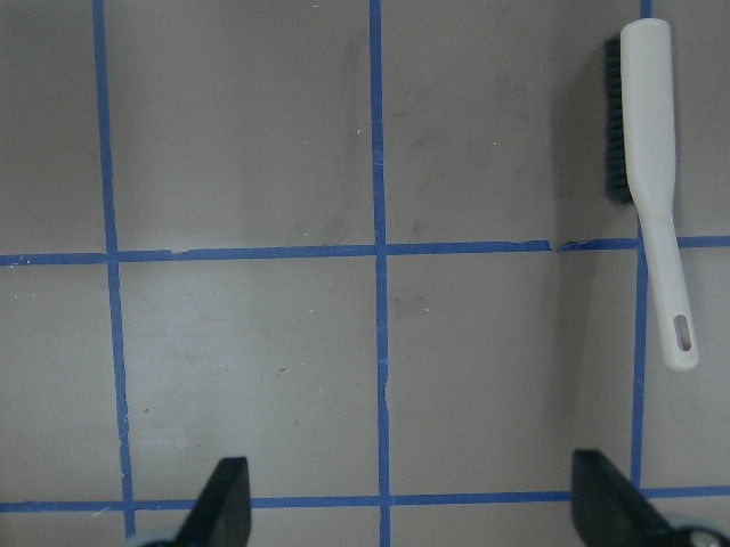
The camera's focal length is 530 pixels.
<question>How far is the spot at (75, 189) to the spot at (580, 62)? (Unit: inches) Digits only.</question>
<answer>18.1</answer>
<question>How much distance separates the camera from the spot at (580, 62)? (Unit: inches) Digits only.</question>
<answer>18.1</answer>
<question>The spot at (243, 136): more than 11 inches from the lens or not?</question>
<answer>yes</answer>
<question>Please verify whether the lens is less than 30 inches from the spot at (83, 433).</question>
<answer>yes</answer>
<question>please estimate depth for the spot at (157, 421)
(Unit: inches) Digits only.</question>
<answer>19.5</answer>
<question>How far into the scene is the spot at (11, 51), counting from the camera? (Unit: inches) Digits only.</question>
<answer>18.1</answer>
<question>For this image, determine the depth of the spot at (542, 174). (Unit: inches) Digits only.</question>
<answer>18.5</answer>
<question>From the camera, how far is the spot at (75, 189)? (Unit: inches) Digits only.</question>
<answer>18.6</answer>
